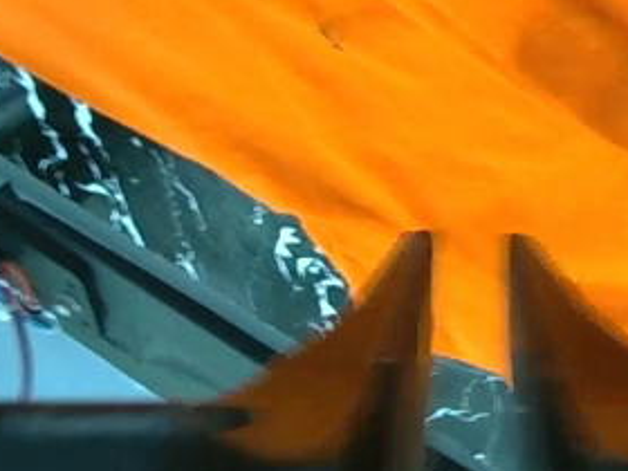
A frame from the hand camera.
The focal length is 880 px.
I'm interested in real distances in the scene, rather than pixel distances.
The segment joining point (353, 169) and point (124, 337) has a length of 300 mm.
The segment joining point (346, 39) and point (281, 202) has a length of 84 mm.
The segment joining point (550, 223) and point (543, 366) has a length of 158 mm.
